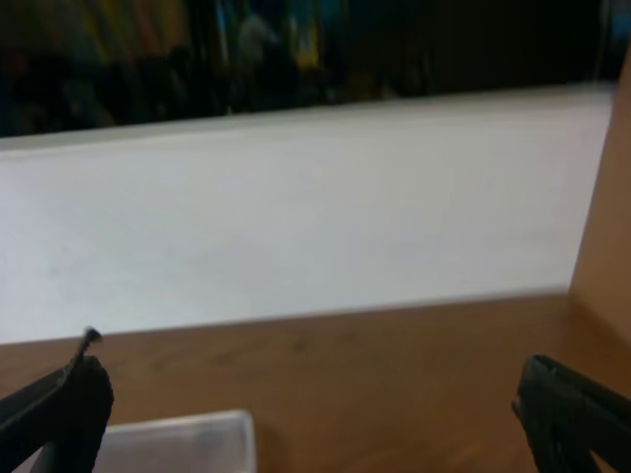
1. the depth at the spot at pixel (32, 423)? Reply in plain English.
The spot at pixel (32, 423) appears at a camera distance of 69 mm.
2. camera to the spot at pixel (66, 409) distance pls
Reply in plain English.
The range from the camera to the spot at pixel (66, 409) is 78 mm.
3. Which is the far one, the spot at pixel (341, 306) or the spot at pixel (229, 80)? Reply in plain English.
Comparing the spot at pixel (229, 80) and the spot at pixel (341, 306), the more distant object is the spot at pixel (341, 306).
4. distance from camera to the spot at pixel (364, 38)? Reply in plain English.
From the viewpoint of this photo, the spot at pixel (364, 38) is 677 mm away.
